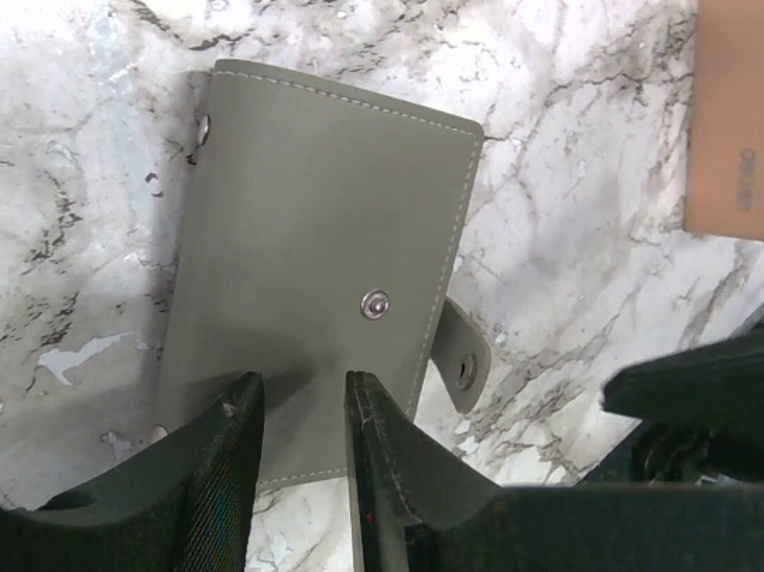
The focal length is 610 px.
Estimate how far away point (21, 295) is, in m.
0.128
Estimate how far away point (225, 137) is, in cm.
13.2
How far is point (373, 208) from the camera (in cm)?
14.9
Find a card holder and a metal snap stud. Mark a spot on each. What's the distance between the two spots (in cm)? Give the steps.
Card holder: pixel (333, 174), depth ≈ 14.2 cm
Metal snap stud: pixel (374, 304), depth ≈ 15.7 cm
Offset in the image plane ≈ 3.2 cm
Depth offset = 15.7 - 14.2 = 1.5 cm
Distance = sqrt(offset in the image plane^2 + depth offset^2) = sqrt(3.2^2 + 1.5^2) = 3.5 cm
